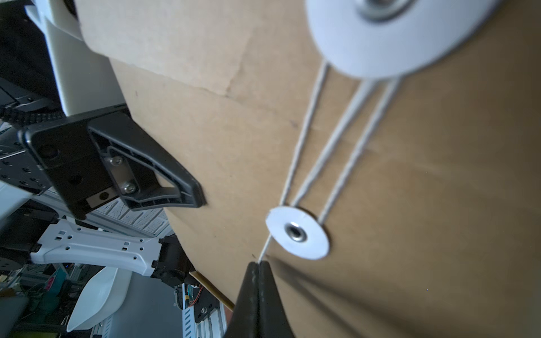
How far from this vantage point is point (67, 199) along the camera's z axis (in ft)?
0.435

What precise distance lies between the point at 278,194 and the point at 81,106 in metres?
0.149

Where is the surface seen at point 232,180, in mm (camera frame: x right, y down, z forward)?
(-12, 6, 80)

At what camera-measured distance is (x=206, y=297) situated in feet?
1.470

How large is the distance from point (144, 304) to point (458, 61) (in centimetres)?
78.7

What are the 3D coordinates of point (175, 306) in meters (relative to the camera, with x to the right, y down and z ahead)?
(-0.225, 0.346, 0.500)

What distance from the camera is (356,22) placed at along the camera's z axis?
0.033 m

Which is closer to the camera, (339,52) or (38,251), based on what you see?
(339,52)

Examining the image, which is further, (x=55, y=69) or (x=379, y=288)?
(x=55, y=69)

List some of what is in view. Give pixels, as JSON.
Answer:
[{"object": "white string", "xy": [337, 140]}]

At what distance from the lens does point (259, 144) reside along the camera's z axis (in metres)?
0.059

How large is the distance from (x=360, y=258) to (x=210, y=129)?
6.4cm

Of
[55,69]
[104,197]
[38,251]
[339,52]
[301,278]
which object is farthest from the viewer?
[38,251]

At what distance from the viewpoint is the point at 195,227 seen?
0.140 metres

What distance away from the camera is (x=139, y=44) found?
0.065 metres

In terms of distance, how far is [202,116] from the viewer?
0.067 m

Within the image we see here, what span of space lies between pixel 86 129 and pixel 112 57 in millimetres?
67

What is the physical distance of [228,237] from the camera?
0.382ft
